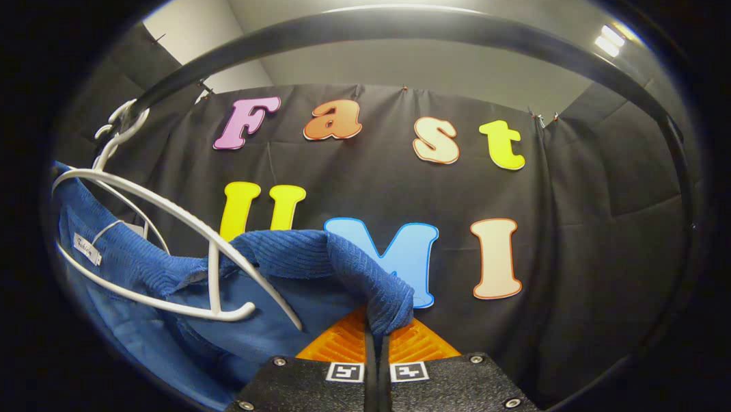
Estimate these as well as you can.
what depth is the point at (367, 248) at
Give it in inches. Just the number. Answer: 24.8
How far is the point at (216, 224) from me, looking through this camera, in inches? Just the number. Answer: 25.4
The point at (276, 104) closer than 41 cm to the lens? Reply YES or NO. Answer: NO
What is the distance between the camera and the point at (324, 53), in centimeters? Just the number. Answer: 167.4
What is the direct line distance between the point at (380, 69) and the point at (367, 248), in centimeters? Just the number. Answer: 212.6
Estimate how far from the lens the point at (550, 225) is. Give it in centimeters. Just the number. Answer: 56.7
